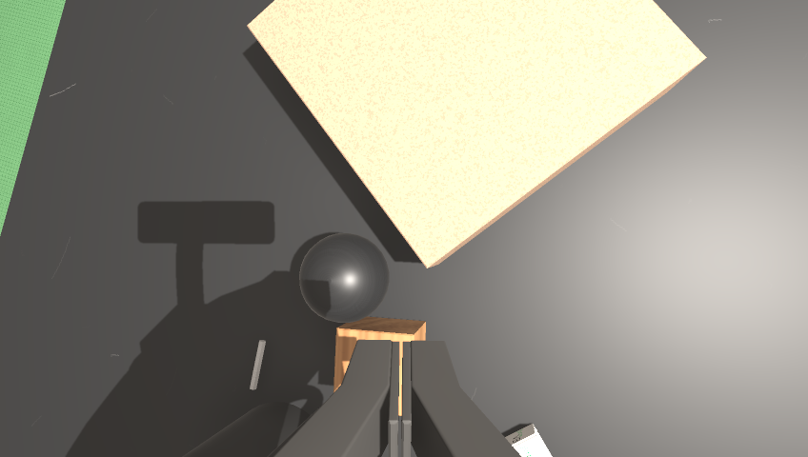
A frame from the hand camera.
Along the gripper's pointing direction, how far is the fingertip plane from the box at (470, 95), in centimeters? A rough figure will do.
~16 cm.
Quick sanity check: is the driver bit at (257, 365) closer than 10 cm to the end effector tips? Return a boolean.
False
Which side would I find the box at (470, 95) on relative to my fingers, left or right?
Right.
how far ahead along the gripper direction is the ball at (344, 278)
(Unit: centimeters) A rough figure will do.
~13 cm.
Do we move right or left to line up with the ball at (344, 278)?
Left.
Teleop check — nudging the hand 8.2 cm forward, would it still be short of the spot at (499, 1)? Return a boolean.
True
